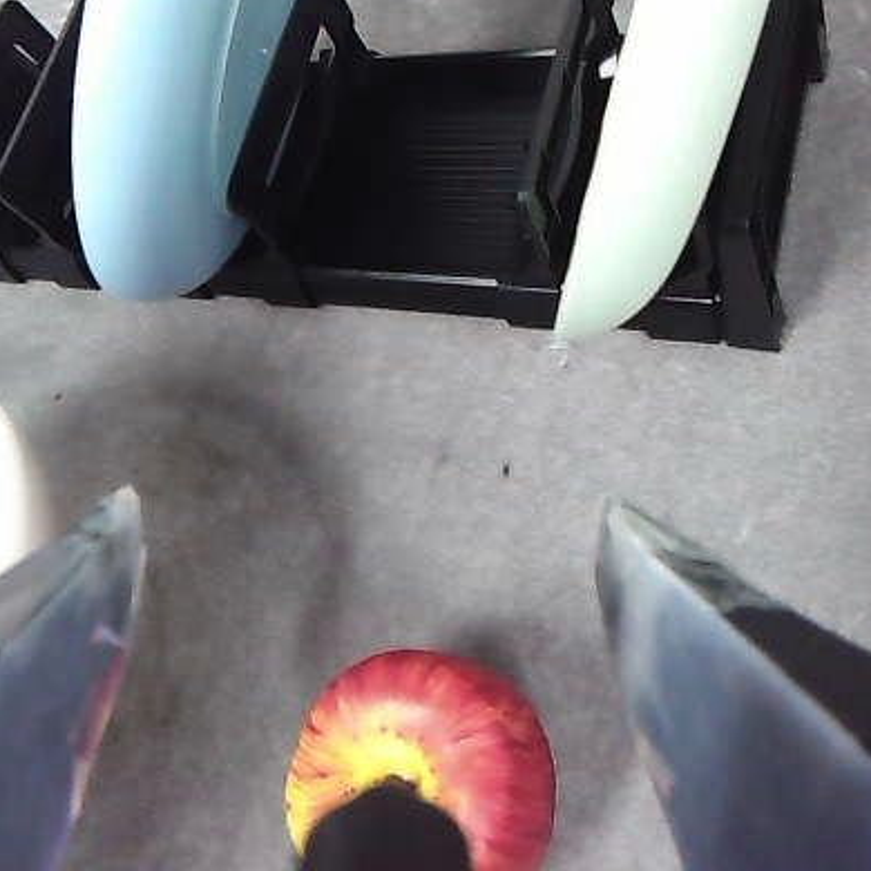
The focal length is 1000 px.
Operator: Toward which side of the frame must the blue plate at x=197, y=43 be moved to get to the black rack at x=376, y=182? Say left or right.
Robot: right
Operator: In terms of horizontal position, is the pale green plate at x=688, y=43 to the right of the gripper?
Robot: yes
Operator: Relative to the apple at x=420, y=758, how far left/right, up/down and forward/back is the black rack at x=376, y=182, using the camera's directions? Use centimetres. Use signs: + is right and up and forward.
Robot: -1.1, 17.2, 16.3
